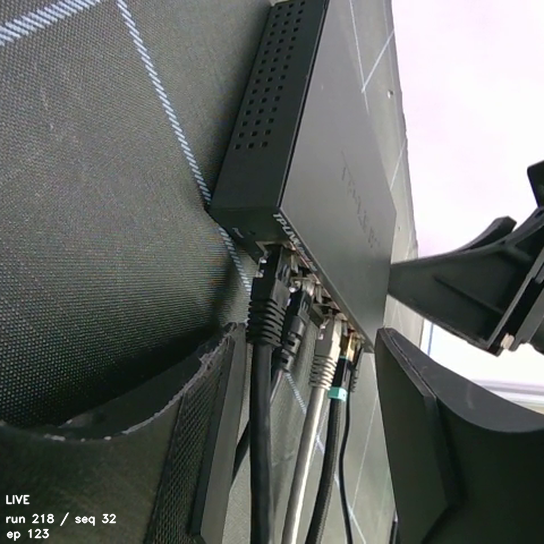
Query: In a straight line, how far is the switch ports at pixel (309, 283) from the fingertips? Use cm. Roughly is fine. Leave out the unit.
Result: 3
